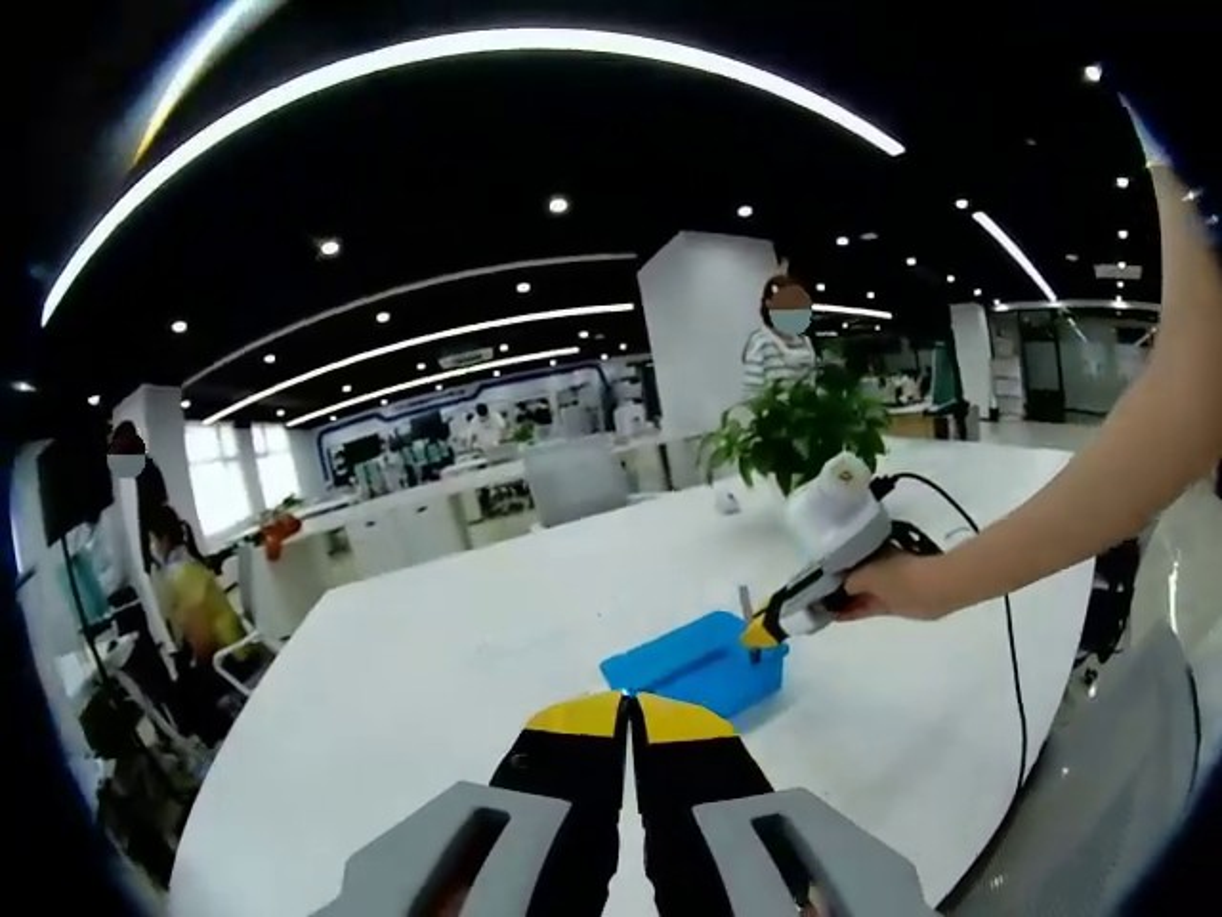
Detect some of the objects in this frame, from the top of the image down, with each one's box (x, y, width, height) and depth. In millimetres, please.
green potted plant: [701, 363, 187, 134], 678 mm
gray office chair: [523, 436, 107, 91], 1857 mm
blue plastic tray: [600, 611, 189, 107], 449 mm

